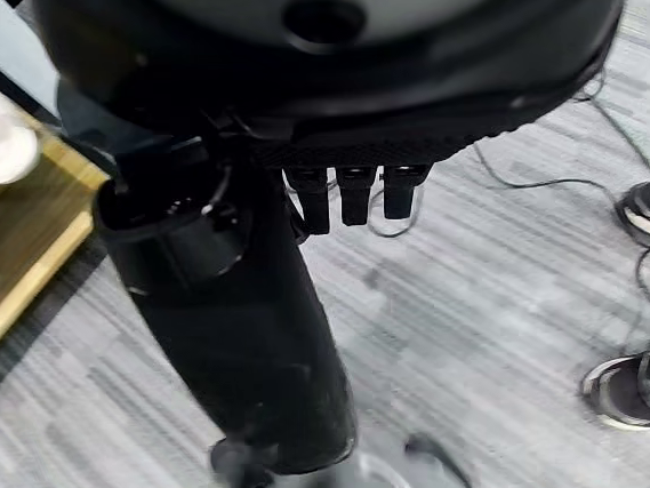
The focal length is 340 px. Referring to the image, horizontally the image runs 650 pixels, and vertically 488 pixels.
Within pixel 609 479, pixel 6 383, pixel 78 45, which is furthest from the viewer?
pixel 6 383

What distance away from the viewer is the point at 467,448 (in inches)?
21.94

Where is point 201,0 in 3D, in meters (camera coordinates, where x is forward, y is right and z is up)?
(0.041, -0.014, 0.028)

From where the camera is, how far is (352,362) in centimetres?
62.7

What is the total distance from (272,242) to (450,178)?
29.40 inches

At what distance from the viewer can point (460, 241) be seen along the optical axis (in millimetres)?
695

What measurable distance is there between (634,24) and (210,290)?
3.962 ft

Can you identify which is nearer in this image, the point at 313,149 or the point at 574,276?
the point at 313,149

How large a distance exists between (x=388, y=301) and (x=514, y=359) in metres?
0.233

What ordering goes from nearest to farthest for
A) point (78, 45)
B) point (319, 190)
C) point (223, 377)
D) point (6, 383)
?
point (78, 45), point (223, 377), point (319, 190), point (6, 383)

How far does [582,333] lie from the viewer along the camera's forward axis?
0.606m

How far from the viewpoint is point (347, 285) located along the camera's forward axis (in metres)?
0.685

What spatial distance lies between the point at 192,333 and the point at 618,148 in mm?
946

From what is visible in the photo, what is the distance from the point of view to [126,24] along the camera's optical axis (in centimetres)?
4.3

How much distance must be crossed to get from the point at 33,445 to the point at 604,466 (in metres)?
1.013

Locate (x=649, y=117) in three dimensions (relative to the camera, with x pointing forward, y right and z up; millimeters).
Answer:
(755, 689, 269)

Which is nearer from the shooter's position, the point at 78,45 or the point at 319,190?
the point at 78,45

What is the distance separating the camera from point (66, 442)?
63.9 cm

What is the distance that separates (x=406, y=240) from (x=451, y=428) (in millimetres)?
345

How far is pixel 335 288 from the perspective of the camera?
0.684m

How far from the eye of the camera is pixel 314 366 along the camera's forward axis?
82mm

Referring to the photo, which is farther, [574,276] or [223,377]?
[574,276]

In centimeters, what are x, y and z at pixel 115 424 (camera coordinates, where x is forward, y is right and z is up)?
(64.5, -40.5, -35.0)
